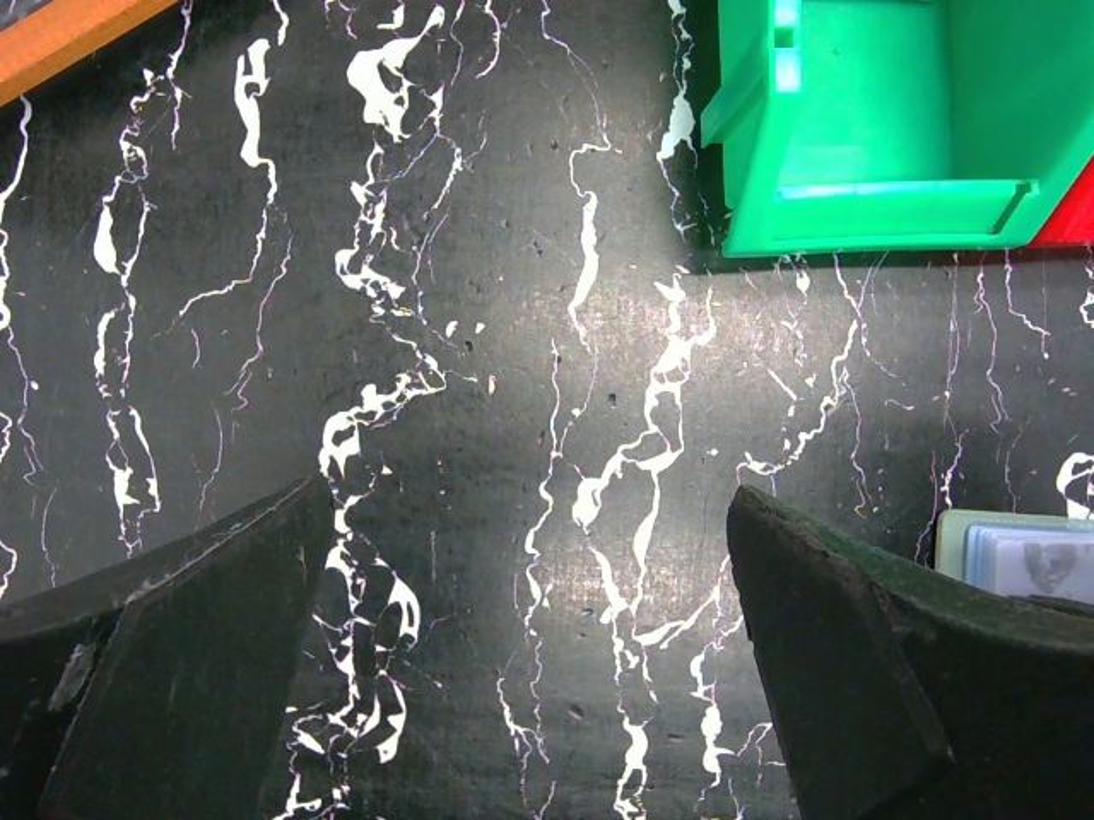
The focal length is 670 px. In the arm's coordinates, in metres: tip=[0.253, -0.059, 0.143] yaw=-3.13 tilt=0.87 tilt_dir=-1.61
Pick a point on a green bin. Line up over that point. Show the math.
Green bin: pixel (876, 123)
Where the gripper would land: (514, 460)
Error right in the picture ≈ 0.154 m
Error up in the picture ≈ 0.144 m
Picture right, in the arm's axes = (cos(yaw), sin(yaw)) = (cos(-3.13), sin(-3.13)) = (-1.000, -0.012)
Picture up, in the arm's axes = (-sin(yaw), cos(yaw)) = (0.012, -1.000)
Move = error right · picture right + error up · picture up = 0.154 · (-1.000, -0.012) + 0.144 · (0.012, -1.000) = (-0.152, -0.146) m
Target = tip + move = (0.253, -0.059) + (-0.152, -0.146) = (0.101, -0.205) m
Distance to move = √((-0.152)² + (-0.146)²) = 0.211 m
Lined up before the move (within 0.02 m)? 0.211 ≥ 0.02, so no
